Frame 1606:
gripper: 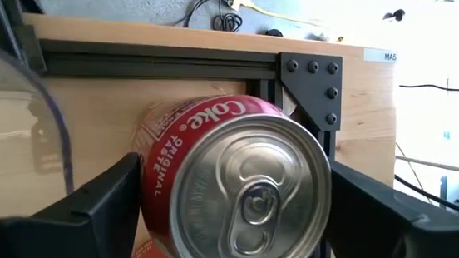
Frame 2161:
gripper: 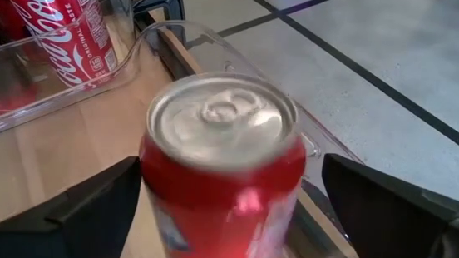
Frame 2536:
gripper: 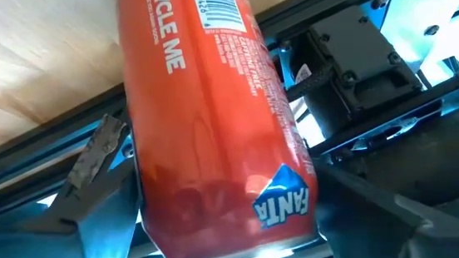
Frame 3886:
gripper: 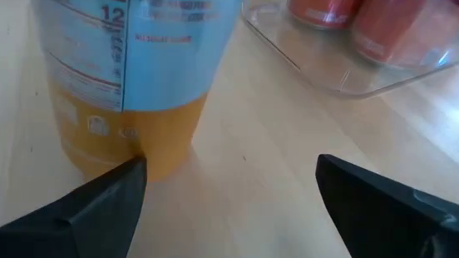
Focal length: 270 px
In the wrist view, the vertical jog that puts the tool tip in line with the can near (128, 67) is 1.7 in up.
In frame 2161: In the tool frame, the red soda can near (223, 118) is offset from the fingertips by 0.2 in left, 1.0 in up and 0.3 in back.
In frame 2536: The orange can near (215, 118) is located 1.4 in from the end effector's fingertips.
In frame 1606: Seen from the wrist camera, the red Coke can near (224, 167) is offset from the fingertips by 0.2 in left.
